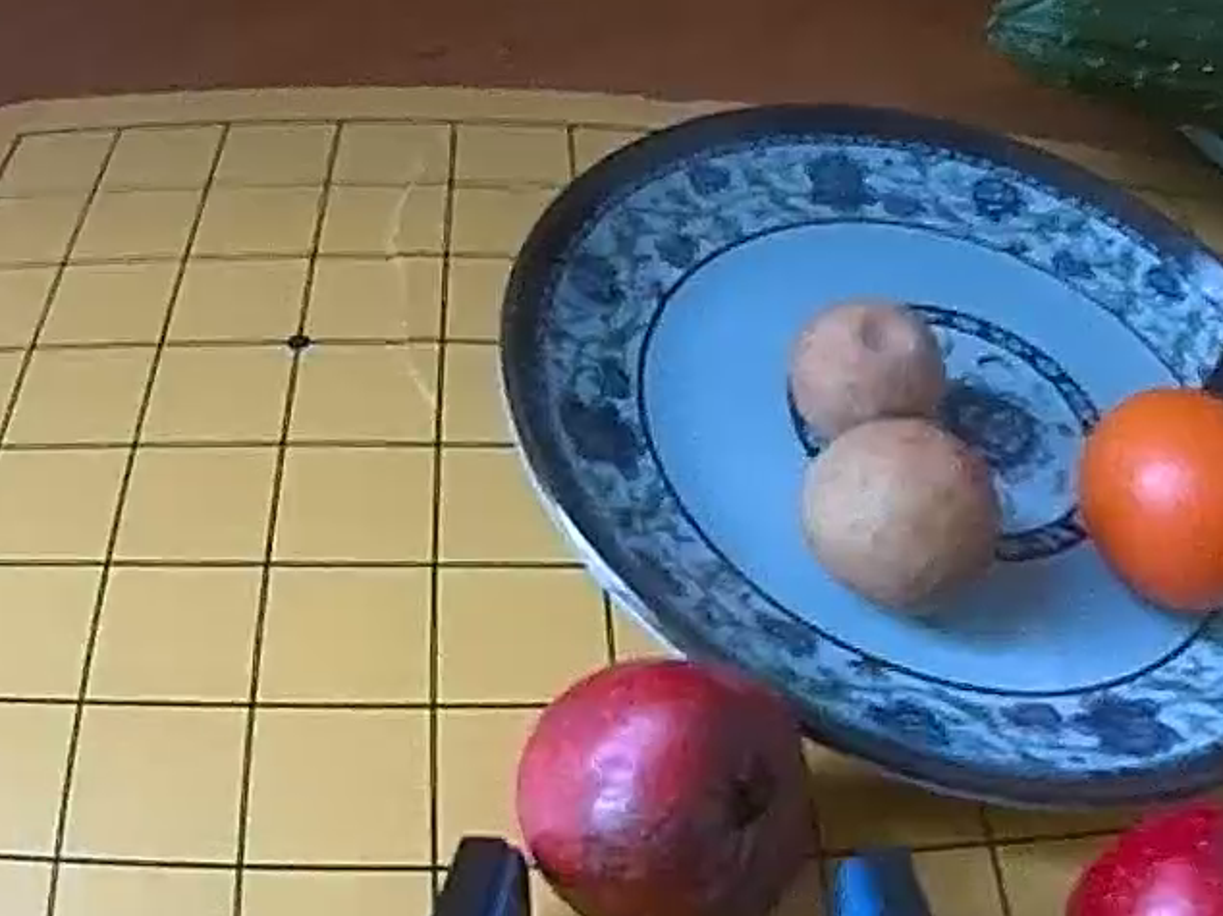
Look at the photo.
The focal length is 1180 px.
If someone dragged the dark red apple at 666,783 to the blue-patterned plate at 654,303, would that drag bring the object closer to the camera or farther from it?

farther

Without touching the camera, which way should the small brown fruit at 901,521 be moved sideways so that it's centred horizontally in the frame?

left

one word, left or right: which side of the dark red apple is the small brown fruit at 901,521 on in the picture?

right

